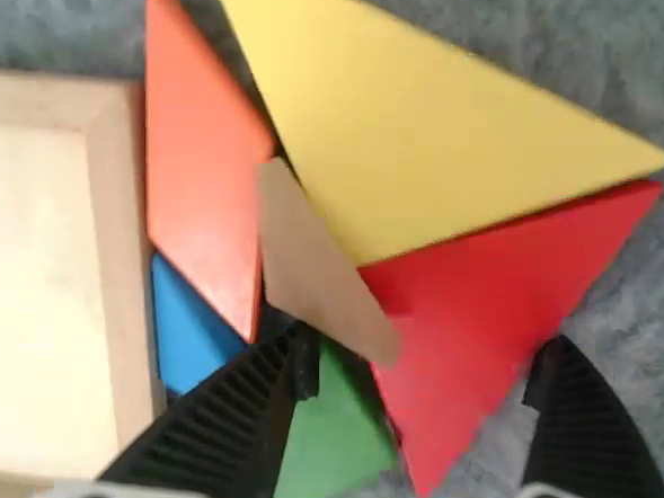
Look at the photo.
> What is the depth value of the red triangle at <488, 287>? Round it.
~4 inches
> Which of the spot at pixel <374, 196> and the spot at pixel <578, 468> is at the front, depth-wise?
The spot at pixel <578, 468>
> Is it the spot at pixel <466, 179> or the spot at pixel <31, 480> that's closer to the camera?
The spot at pixel <466, 179>
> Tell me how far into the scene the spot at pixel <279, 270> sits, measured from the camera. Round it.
~4 inches
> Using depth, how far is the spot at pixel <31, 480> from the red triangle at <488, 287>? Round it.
~5 inches
